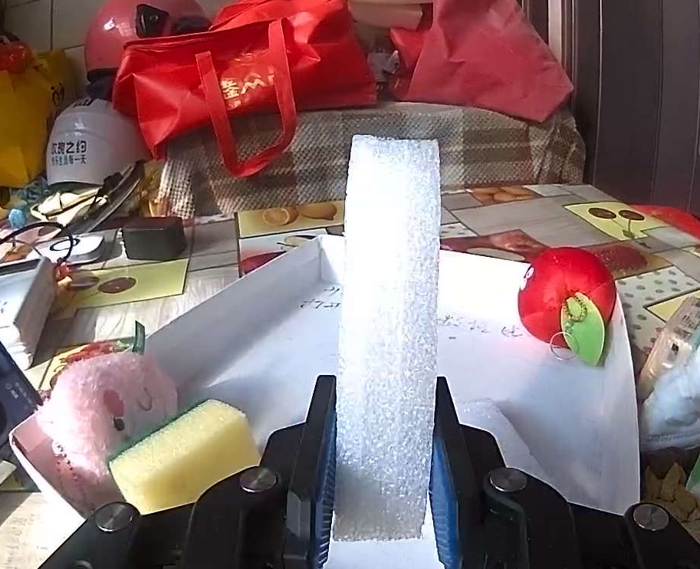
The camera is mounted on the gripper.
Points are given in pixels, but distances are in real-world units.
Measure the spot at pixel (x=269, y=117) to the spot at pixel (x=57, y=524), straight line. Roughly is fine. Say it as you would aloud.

Sixty-one centimetres.

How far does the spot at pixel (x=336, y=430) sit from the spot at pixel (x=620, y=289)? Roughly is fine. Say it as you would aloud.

Thirty-seven centimetres.

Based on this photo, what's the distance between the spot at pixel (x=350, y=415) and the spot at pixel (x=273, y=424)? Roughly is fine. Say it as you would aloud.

Sixteen centimetres.

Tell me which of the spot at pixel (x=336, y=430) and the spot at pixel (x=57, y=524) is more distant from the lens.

The spot at pixel (x=57, y=524).

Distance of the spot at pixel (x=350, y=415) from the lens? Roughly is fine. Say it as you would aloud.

Ten centimetres.

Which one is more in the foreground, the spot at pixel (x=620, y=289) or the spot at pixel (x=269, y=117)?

The spot at pixel (x=620, y=289).

